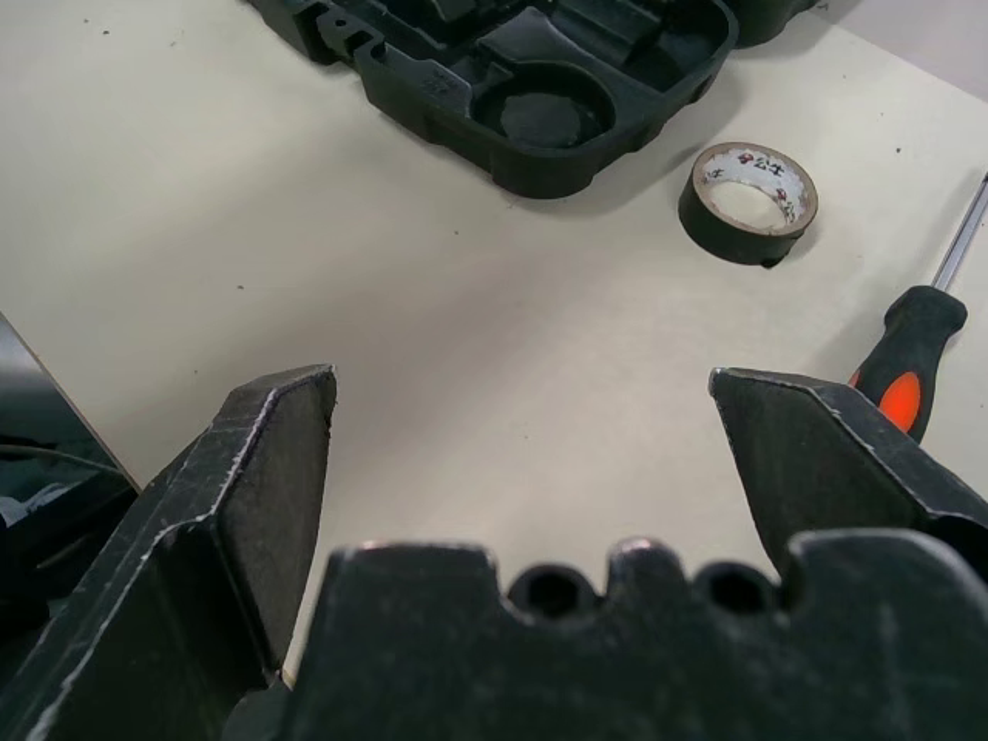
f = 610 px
Query: Would it be wrong to say the tape roll is in the right half of the picture?
Result: No.
Query: Rotate the picture 90 degrees clockwise: which edge, top or bottom, is the tape roll now closer to?
Result: Bottom.
